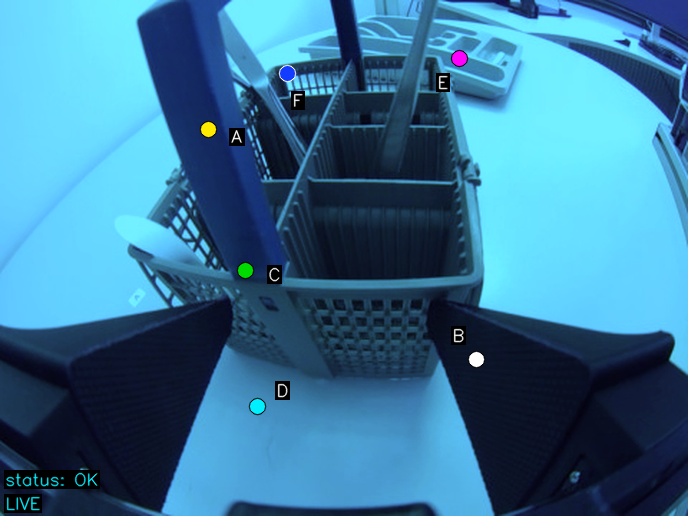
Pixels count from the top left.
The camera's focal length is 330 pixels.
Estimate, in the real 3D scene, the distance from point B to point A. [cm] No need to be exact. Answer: 9 centimetres
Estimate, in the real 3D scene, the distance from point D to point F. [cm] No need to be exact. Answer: 27 centimetres
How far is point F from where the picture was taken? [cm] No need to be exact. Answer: 25 centimetres
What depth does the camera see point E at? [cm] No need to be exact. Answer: 42 centimetres
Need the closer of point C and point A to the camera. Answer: point A
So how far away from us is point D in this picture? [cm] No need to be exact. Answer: 19 centimetres
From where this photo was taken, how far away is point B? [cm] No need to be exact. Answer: 8 centimetres
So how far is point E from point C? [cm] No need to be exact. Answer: 50 centimetres
